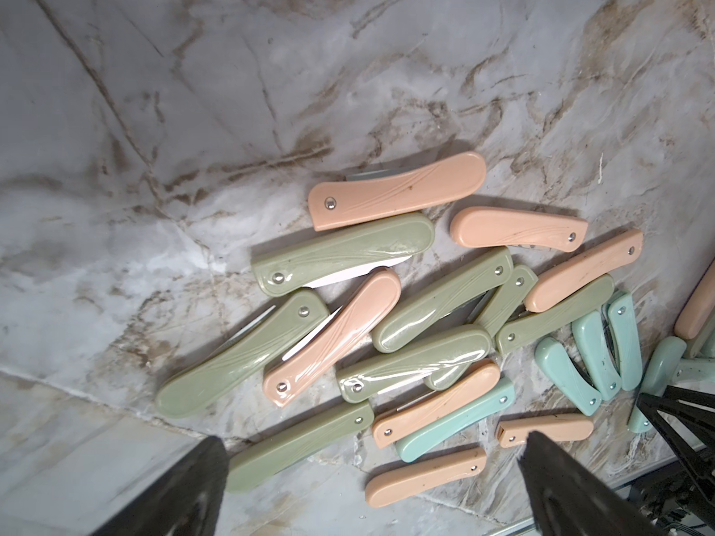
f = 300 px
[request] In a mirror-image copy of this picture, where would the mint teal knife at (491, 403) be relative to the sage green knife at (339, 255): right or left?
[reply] Left
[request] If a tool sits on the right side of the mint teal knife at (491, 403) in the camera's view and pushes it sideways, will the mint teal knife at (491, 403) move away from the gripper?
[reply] No
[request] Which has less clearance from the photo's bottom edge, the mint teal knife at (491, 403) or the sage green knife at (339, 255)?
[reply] The mint teal knife
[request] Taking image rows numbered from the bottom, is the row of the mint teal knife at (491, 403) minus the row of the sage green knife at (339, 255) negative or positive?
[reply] Negative
